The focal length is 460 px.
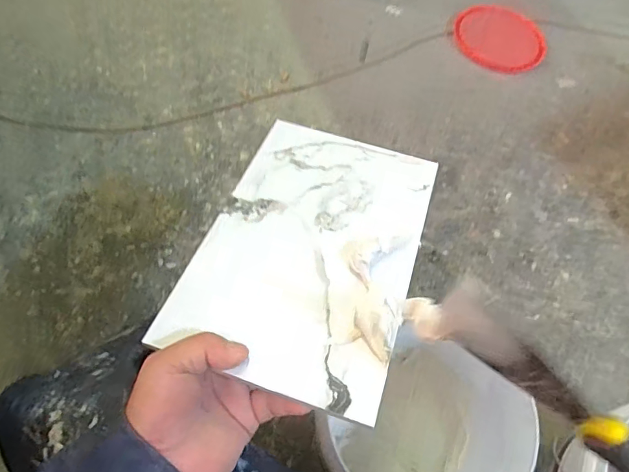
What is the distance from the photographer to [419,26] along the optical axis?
1287 millimetres

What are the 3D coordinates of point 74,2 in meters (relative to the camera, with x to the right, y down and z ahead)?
(-0.621, -0.605, 1.179)

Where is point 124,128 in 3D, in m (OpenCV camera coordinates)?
(-0.435, -0.247, 1.043)

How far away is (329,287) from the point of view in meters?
0.361

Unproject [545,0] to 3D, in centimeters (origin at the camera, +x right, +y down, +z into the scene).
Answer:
(69.3, -70.5, 136.9)

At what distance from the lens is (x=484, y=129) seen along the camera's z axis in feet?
3.712

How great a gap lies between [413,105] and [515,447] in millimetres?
794

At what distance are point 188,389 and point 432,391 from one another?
1.891ft

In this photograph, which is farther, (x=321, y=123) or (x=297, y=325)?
(x=321, y=123)

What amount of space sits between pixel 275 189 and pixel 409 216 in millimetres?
124

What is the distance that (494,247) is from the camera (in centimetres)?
98.5

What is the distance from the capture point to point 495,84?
1.207m

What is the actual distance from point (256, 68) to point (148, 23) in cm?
31.0

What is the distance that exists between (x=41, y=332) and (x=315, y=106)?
0.761 metres

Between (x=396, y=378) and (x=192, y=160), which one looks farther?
(x=192, y=160)

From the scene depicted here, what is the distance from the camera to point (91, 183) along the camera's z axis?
959 millimetres

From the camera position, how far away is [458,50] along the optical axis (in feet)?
4.083

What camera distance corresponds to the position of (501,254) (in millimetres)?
977

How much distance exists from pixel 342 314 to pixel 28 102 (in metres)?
1.037

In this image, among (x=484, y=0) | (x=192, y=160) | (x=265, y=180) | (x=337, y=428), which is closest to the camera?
(x=265, y=180)

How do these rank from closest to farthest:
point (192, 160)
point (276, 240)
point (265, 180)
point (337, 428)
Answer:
point (276, 240), point (265, 180), point (337, 428), point (192, 160)

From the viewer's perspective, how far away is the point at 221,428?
314mm
